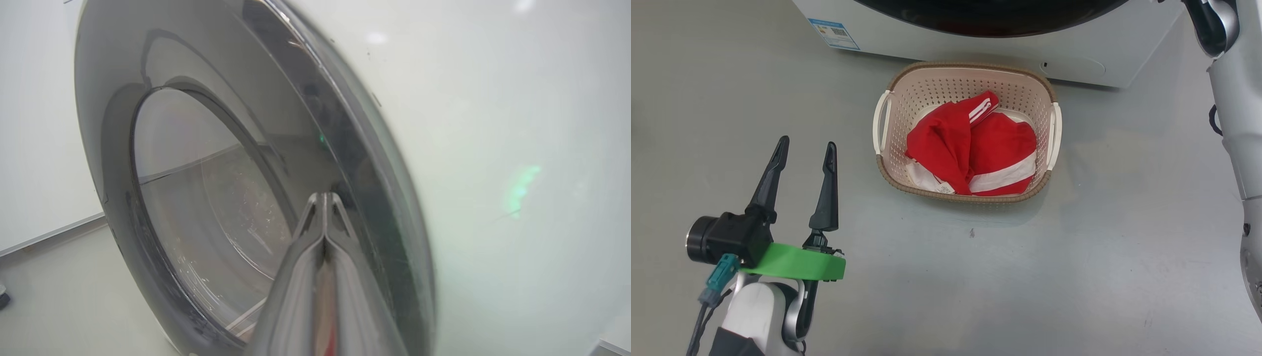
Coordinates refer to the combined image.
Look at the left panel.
Of the pair pixel x=93, y=224 and pixel x=65, y=68, the one farther out is pixel x=93, y=224.
Pixel x=71, y=214 has a depth from the camera of 78.5 cm.
Going straight from pixel x=67, y=15 to pixel x=93, y=224 covers 67.7 cm.
Of pixel x=74, y=252 and pixel x=67, y=15, the lower depth value goes to pixel x=67, y=15.
Pixel x=51, y=110 lies at roughly 63.7 cm from the camera.
The depth of pixel x=42, y=179 is 68.8 cm.
The real-world distance between pixel x=51, y=110 and pixel x=65, y=68 is approximately 12.5 cm.
The distance of pixel x=74, y=252 from pixel x=71, y=214 is about 12.8 cm.
